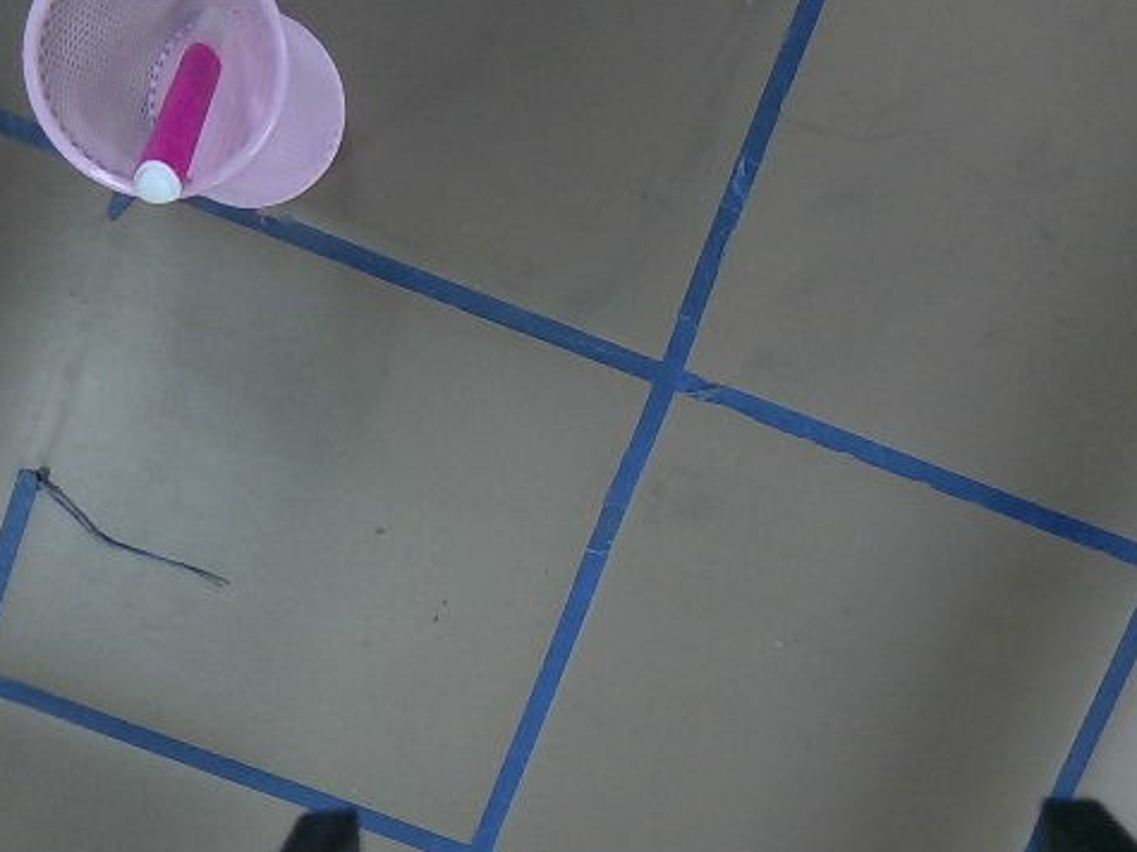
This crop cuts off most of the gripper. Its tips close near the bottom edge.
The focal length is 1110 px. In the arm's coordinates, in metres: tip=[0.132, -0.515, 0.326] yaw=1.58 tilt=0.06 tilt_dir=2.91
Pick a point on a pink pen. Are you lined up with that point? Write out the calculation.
Pink pen: pixel (161, 175)
Spot straight below the gripper: (629, 518)
Error right in the image: about -0.154 m
Error up in the image: about 0.133 m
Image right, in the arm's axes = (cos(yaw), sin(yaw)) = (cos(1.58), sin(1.58)) = (-0.009, 1.000)
Image up, in the arm's axes = (-sin(yaw), cos(yaw)) = (-1.000, -0.009)
Move = error right * image right + error up * image up = -0.154 * (-0.009, 1.000) + 0.133 * (-1.000, -0.009) = (-0.132, -0.155) m
New position = tip + move = (0.132, -0.515) + (-0.132, -0.155) = (0.000, -0.670) m
Length of the move = sqrt((-0.132)^2 + (-0.155)^2) = 0.204 m
Lined up (within 0.02 m)? 0.204 >= 0.02, so no
